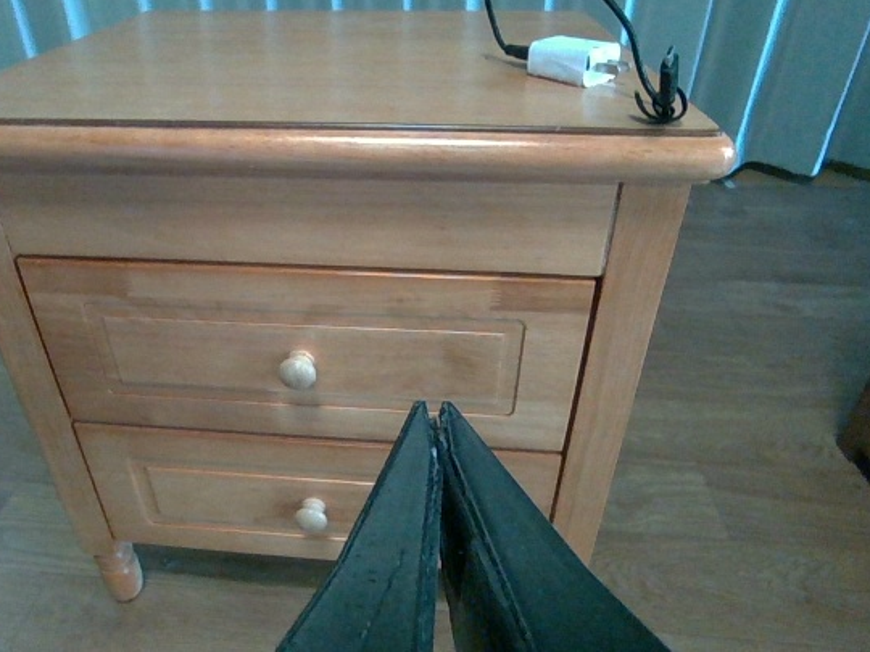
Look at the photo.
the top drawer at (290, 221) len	36.5 cm
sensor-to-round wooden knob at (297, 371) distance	41.7 cm
